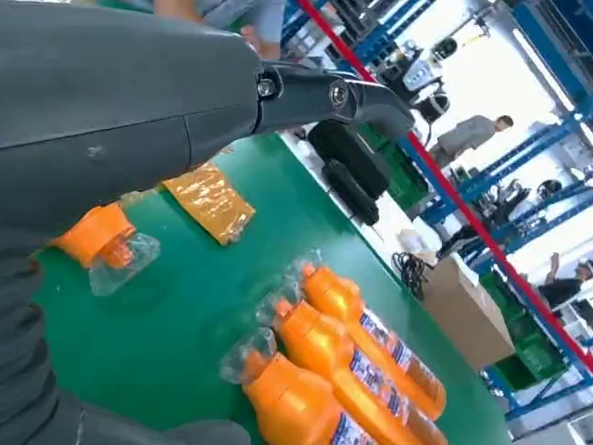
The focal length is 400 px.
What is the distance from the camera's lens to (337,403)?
14.35 inches

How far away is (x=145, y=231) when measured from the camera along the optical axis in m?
0.41

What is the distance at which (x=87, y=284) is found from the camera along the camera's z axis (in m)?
0.33

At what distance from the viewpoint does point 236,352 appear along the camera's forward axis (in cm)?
37.1
